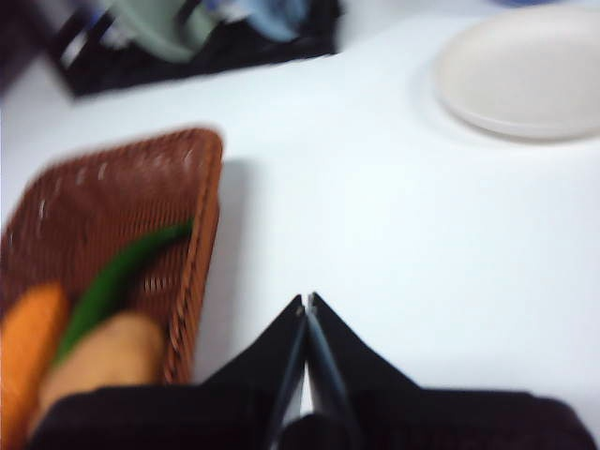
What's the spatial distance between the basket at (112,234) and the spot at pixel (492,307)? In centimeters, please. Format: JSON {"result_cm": 34}
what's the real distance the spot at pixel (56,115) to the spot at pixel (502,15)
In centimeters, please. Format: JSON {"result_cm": 62}
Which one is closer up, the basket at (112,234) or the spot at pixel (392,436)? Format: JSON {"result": "spot at pixel (392,436)"}
